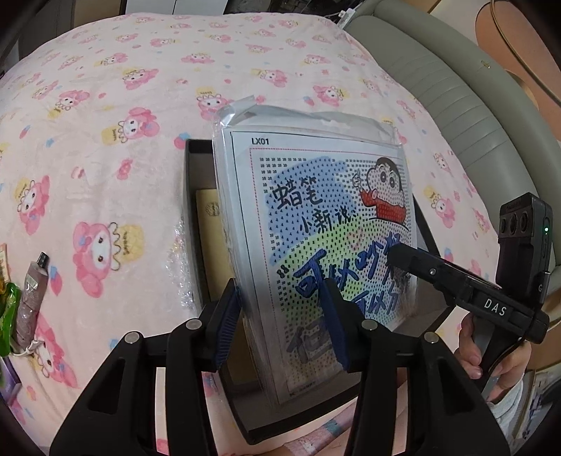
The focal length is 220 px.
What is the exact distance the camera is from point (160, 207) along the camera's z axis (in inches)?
8.95

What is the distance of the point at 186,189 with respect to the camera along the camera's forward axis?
6.10 inches

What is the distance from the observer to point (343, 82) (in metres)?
0.476

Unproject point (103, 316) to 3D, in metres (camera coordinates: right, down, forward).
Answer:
(-0.181, 0.089, 0.153)

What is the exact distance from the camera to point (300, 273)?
0.115m

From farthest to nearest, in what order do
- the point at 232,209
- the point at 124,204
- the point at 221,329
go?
the point at 124,204, the point at 232,209, the point at 221,329

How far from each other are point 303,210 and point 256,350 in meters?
0.084

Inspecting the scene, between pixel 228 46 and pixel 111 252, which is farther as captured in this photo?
pixel 228 46

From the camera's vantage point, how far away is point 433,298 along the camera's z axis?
0.777 ft

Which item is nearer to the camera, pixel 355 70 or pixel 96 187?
pixel 96 187

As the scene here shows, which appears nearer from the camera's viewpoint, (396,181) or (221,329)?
(221,329)

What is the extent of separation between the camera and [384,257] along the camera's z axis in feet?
0.501

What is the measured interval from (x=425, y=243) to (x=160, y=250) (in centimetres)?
34.1

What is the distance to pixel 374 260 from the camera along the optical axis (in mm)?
146

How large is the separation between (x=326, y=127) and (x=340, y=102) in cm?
41.8

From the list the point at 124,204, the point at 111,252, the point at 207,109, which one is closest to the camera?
the point at 111,252

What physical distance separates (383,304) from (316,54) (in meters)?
0.745

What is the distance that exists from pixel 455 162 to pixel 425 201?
1.039 feet

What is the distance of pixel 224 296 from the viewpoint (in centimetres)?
9.4

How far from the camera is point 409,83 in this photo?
589mm

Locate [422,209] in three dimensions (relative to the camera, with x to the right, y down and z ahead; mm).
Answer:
(280, -39, 356)

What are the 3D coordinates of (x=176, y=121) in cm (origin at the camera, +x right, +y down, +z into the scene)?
(-16.2, -17.1, 28.3)

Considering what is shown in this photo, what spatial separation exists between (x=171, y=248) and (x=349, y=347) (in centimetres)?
20.7
